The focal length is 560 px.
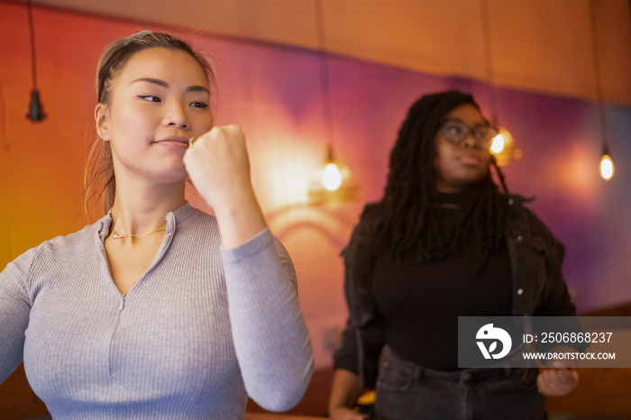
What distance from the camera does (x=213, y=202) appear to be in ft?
2.84

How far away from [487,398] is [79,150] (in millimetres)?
2261

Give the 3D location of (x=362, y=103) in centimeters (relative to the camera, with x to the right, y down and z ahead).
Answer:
(36, -82, 430)

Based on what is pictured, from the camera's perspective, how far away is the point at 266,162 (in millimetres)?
3875

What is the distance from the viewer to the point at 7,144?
2.82 metres

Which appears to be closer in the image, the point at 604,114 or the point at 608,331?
the point at 608,331

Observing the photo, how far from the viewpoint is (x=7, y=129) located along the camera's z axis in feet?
9.25

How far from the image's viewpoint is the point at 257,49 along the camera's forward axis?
385cm

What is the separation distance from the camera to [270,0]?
398cm

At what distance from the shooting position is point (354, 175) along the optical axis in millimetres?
4266

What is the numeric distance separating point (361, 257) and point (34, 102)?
1650 millimetres

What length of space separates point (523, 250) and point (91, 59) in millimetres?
2391

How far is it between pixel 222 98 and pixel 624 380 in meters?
3.12

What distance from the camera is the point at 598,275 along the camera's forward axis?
4.87m

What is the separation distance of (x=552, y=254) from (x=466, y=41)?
10.6 feet

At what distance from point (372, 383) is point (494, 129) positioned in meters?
1.11

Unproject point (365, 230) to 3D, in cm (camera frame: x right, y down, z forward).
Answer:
(20, 8, 223)

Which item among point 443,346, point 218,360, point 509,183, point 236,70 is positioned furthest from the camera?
point 509,183

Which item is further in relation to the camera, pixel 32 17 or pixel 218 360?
pixel 32 17

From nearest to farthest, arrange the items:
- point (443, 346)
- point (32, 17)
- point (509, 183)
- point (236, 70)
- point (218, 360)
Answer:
point (218, 360), point (443, 346), point (32, 17), point (236, 70), point (509, 183)

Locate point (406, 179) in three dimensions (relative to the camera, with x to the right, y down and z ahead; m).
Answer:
(0.38, -0.13, 2.34)

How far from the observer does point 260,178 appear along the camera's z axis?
12.7 feet
